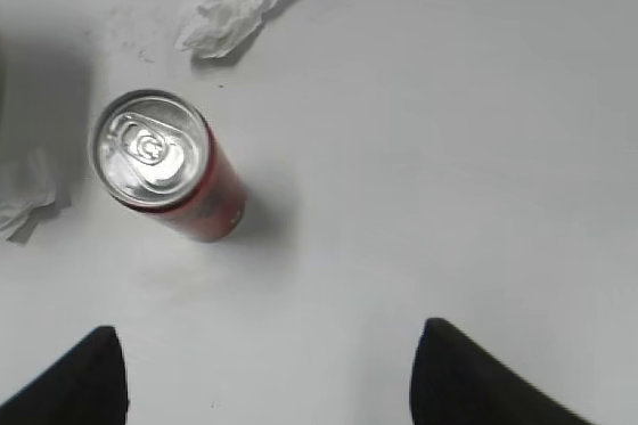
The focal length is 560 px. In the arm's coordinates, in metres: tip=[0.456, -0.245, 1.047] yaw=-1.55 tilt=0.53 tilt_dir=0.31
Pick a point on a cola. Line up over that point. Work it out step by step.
Cola: pixel (169, 165)
Spot straight below the gripper: (324, 319)
Offset right in the image ≈ -0.060 m
Offset up in the image ≈ 0.072 m
Image right, in the arm's axes = (cos(yaw), sin(yaw)) = (cos(-1.55), sin(-1.55)) = (0.021, -1.000)
Image up, in the arm's axes = (-sin(yaw), cos(yaw)) = (1.000, 0.021)
Move = offset right * image right + offset up * image up = -0.060 * (0.021, -1.000) + 0.072 * (1.000, 0.021) = (0.071, 0.062) m
Target = tip + move = (0.456, -0.245) + (0.071, 0.062) = (0.527, -0.183) m
Length of the move = sqrt(0.071^2 + 0.062^2) = 0.094 m
Lined up to begin with (within 0.02 m)? 0.094 >= 0.02, so no
